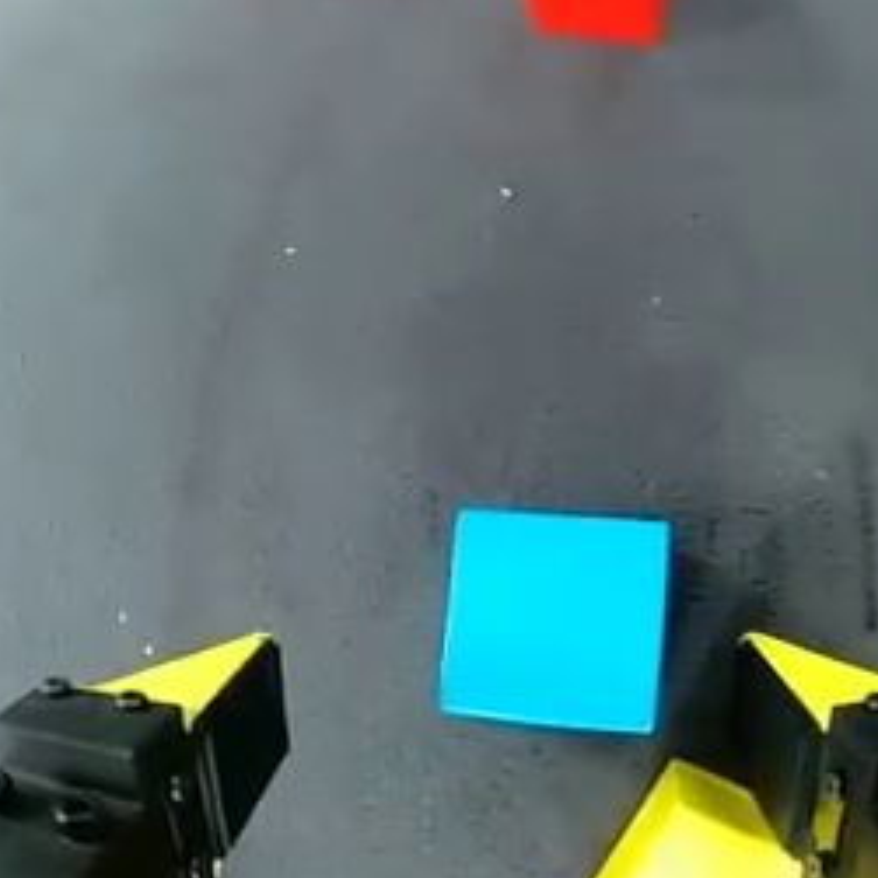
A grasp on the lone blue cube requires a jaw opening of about 30 mm.
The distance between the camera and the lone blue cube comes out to 94 mm.
